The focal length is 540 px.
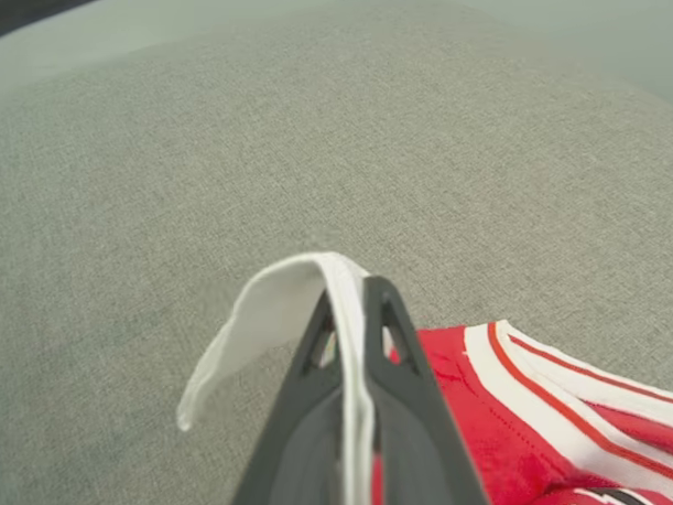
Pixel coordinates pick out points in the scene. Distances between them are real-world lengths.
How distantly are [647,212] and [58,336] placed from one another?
305 mm

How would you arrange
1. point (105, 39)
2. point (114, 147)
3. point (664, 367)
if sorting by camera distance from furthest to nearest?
point (105, 39), point (114, 147), point (664, 367)

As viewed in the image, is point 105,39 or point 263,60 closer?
point 263,60

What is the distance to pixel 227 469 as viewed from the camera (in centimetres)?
20.3

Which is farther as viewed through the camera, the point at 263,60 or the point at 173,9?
the point at 173,9

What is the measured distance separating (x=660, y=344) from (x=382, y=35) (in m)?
0.334

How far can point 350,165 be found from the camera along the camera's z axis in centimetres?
31.6

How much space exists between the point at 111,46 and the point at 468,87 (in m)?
0.625

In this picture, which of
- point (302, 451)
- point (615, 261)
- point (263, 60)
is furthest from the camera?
point (263, 60)

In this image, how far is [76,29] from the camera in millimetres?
757

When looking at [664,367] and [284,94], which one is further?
[284,94]

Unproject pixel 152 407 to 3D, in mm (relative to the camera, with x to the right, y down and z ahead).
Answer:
(-76, 64, 225)

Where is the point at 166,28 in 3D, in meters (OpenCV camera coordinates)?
(-0.259, -0.344, 0.824)

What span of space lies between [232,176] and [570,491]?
9.23 inches

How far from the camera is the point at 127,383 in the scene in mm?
234

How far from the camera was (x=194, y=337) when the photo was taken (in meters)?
0.244

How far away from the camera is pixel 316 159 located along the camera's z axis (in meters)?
0.323

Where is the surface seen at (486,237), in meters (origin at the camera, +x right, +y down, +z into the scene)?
(0.075, -0.007, 0.271)

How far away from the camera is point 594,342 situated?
22.6 cm

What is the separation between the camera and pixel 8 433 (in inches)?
9.19

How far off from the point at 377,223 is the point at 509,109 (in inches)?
5.78

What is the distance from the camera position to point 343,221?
0.931 feet
